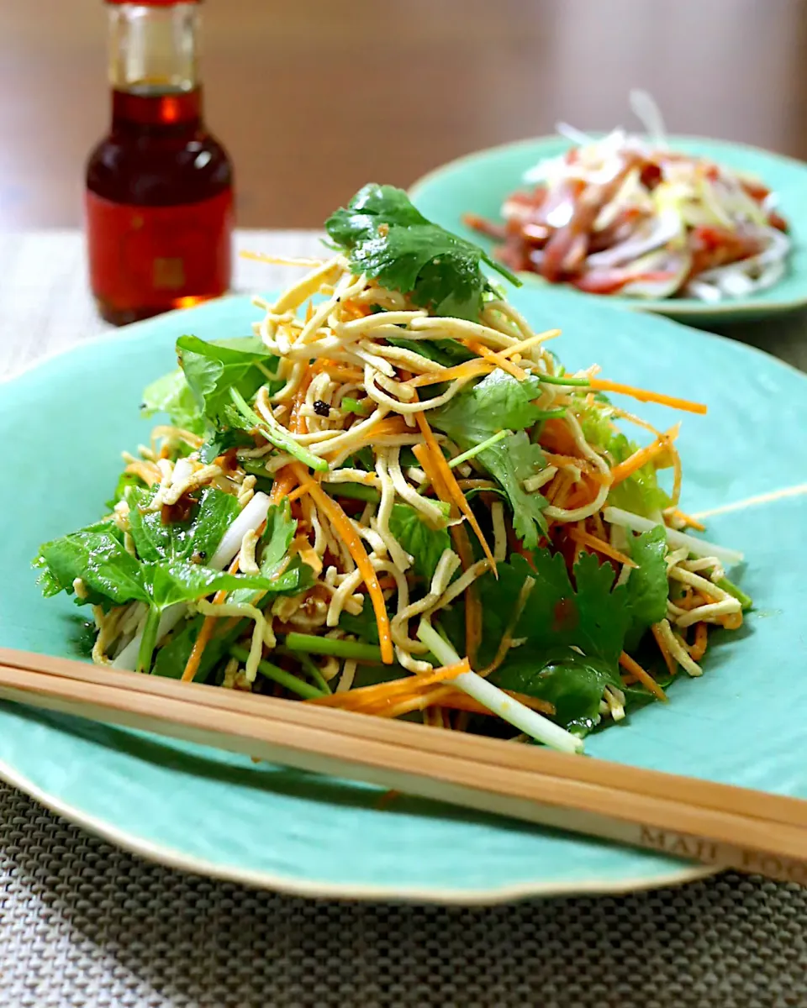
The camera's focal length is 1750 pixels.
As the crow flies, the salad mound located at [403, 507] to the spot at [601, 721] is 5.9 centimeters.
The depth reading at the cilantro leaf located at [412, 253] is 36.9 centimeters.
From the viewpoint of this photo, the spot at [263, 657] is 35.9 centimeters away.
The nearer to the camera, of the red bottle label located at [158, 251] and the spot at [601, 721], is the spot at [601, 721].
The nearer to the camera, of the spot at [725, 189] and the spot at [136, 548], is the spot at [136, 548].
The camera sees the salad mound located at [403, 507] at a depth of 35.8 centimeters.
